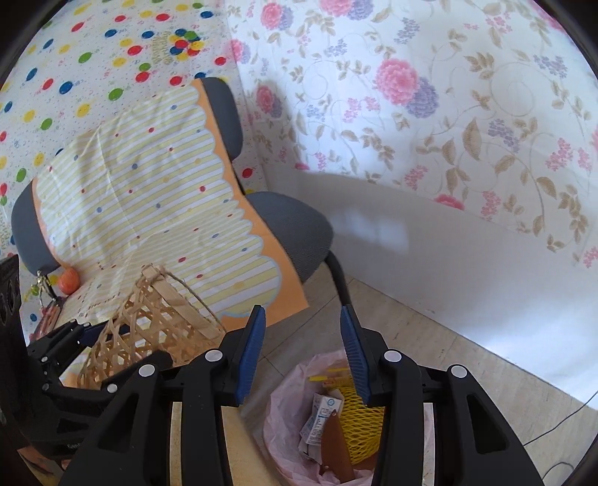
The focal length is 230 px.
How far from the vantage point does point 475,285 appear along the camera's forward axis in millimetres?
477

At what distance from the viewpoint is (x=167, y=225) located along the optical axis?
0.510 m

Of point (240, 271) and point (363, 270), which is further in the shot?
point (363, 270)

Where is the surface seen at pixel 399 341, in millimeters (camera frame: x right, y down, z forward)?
(311, 274, 644)

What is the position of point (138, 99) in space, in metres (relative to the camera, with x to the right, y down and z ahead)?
(-0.534, -0.511, 0.479)

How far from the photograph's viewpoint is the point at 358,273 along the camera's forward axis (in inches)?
33.71

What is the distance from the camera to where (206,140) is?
478 millimetres

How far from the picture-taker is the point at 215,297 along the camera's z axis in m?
0.278

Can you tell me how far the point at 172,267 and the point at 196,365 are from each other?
0.341m

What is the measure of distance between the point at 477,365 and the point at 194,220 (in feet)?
2.973

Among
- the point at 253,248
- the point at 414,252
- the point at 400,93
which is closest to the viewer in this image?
the point at 253,248

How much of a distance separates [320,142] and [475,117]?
452mm

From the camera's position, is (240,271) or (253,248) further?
(253,248)

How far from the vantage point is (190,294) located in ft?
0.942

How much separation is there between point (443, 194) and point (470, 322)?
0.404 meters

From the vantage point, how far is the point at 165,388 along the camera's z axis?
0.061 meters

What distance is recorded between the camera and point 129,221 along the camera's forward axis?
0.451 metres

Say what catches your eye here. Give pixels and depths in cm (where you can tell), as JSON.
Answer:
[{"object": "yellow foam net", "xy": [359, 423]}, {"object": "crumpled paper wrapper", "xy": [321, 415], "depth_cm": 35.8}, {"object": "cable", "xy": [561, 422]}, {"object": "grey office chair", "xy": [295, 228], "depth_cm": 35.5}, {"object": "pink bag", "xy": [284, 408], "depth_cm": 34.0}, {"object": "yellow striped cloth", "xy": [150, 209], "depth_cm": 47.2}]
